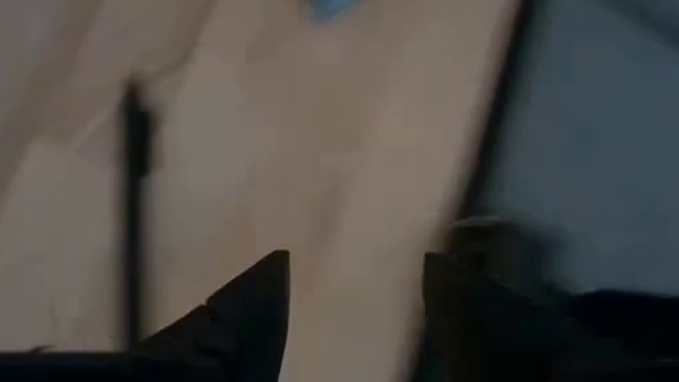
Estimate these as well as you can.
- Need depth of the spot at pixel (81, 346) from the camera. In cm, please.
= 17.6
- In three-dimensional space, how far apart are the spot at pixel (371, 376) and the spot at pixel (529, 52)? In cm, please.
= 20.2
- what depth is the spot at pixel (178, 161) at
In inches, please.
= 7.7
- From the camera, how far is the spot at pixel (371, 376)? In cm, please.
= 21.0
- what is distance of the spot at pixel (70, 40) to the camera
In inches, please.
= 7.4
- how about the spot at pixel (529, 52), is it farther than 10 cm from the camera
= Yes.
